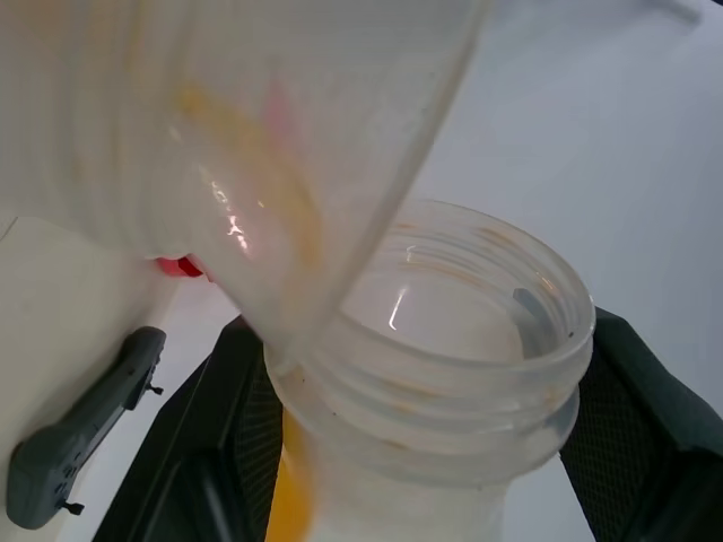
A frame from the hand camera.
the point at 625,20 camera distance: 83 centimetres
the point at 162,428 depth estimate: 6 centimetres
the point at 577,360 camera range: 7 centimetres
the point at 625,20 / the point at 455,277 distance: 100 centimetres
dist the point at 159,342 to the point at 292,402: 43 centimetres
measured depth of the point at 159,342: 45 centimetres
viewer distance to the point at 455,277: 9 centimetres
